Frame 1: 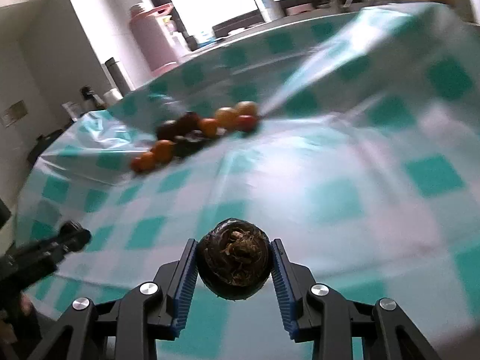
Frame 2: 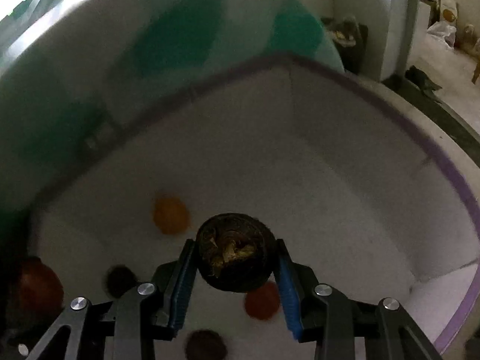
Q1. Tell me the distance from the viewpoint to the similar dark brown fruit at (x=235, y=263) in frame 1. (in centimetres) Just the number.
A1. 9.6

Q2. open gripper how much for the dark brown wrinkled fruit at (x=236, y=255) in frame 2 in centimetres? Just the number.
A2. 3.7

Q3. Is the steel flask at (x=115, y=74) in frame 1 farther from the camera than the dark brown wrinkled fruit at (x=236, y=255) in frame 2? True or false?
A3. true

